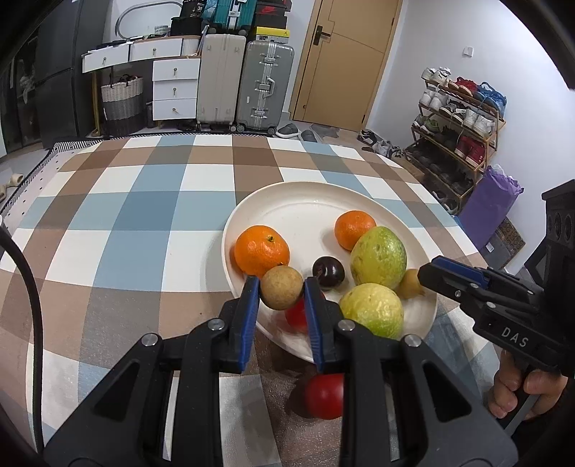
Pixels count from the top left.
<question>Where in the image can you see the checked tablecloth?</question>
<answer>(x=143, y=222)</answer>
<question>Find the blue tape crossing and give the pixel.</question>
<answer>Blue tape crossing not visible</answer>
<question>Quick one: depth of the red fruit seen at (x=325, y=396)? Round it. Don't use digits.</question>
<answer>Eleven centimetres</answer>
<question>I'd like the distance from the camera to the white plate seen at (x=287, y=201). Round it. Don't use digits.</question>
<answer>Twenty-eight centimetres</answer>
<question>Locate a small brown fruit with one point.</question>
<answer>(x=281, y=288)</answer>
